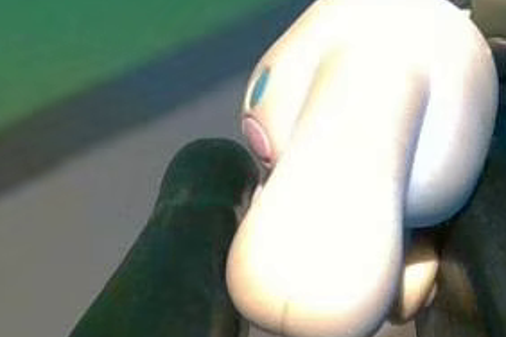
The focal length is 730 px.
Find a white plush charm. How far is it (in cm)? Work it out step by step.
Position in the image: (372, 101)
Edges: (242, 113), (478, 175)
Size in pixels = √((478 - 242)² + (175 - 113)²) = 244 px
Actual size ≈ 2.6 cm
Depth = focal length · actual size / size in pixels = 730 · 2.6 / 244 = 7.8 cm
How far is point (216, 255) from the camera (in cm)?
7.6
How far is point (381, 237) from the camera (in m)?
0.066
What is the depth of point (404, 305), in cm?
7.9
